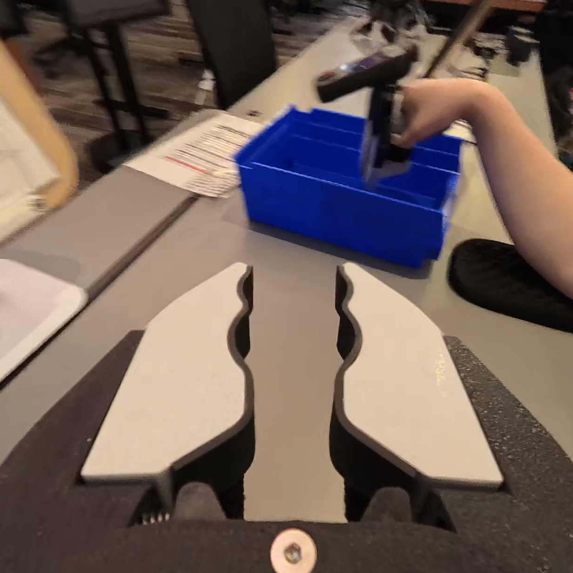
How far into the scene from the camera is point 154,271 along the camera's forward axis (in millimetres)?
495

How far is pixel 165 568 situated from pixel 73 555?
15mm

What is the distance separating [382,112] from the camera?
1.558 feet

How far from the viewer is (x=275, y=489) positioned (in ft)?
1.038

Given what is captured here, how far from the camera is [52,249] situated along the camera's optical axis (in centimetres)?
52.1

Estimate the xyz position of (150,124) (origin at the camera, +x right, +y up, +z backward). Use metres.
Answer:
(-0.869, 1.045, -2.461)

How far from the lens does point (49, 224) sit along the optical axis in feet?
1.835

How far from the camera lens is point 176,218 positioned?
0.580m

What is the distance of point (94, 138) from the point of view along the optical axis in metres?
2.326

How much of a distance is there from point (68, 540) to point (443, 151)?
0.642 meters

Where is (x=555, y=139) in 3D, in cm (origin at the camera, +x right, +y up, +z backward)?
(106.1, 58.1, -145.0)

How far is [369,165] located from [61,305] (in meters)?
0.437

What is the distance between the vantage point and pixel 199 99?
2.542m

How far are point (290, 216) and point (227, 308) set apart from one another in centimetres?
44.2

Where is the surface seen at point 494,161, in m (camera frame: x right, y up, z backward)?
(0.252, 0.152, -0.449)

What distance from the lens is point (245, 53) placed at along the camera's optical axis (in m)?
1.262

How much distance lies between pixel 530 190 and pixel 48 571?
51.7cm
